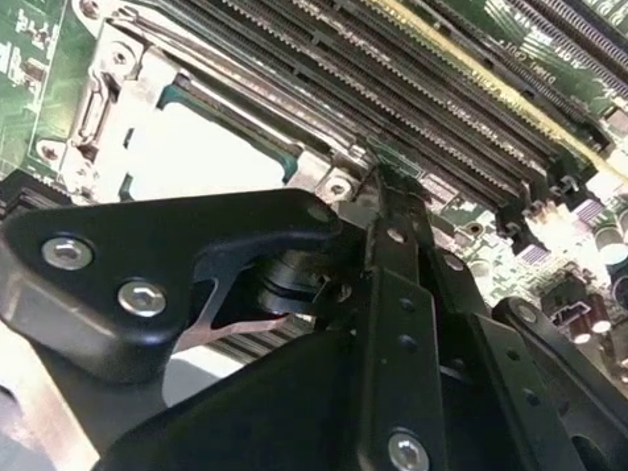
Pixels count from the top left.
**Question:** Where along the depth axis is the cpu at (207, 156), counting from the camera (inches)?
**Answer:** I'd say 6.1 in.

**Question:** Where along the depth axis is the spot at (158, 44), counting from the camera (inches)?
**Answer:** I'd say 5.5 in.

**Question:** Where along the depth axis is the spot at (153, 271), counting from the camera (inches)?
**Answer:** I'd say 3.0 in.

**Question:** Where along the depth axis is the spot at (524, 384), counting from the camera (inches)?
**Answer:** I'd say 3.2 in.

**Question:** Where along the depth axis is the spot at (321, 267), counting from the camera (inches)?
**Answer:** I'd say 4.4 in.

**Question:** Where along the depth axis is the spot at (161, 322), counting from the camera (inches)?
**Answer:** I'd say 2.8 in.

